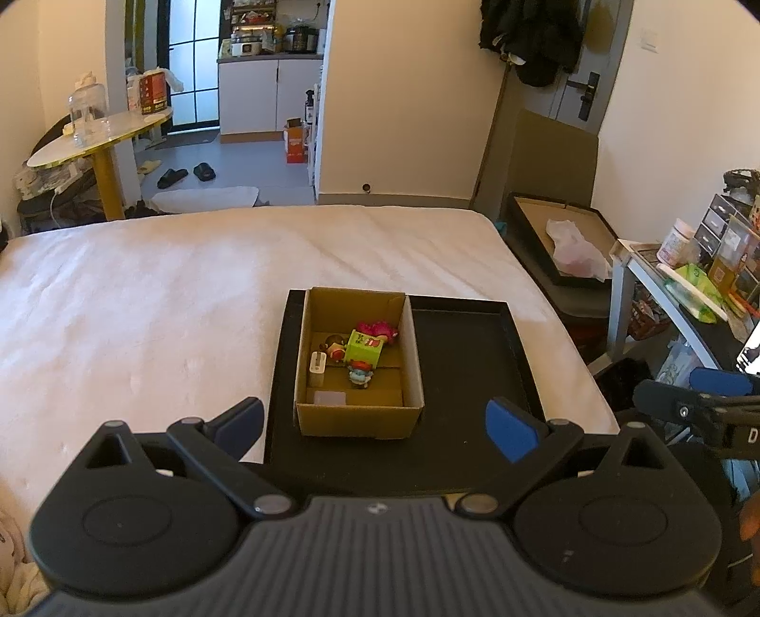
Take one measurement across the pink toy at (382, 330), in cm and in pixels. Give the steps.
True span: about 6.2 cm
Endpoints: (360, 322), (396, 336)
Span in pixels = sqrt((396 - 360)^2 + (336 - 322)^2) = 39 px
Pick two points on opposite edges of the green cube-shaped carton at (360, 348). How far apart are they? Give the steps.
True span: about 4.9 cm
Endpoints: (347, 345), (380, 354)
Span in pixels = sqrt((380 - 347)^2 + (354 - 345)^2) = 34 px
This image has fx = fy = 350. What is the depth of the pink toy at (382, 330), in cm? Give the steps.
Distance = focal length * true span / span in pixels = 350 * 6.2 / 39 = 55.6 cm
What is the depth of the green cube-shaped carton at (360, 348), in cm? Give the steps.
Distance = focal length * true span / span in pixels = 350 * 4.9 / 34 = 50.4 cm
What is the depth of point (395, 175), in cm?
186.0
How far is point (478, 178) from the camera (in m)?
1.943
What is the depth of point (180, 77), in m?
2.355
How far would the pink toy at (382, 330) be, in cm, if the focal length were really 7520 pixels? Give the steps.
Distance = focal length * true span / span in pixels = 7520 * 6.2 / 39 = 1195.5 cm
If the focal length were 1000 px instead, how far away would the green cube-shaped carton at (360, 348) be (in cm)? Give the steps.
Distance = focal length * true span / span in pixels = 1000 * 4.9 / 34 = 144.1 cm
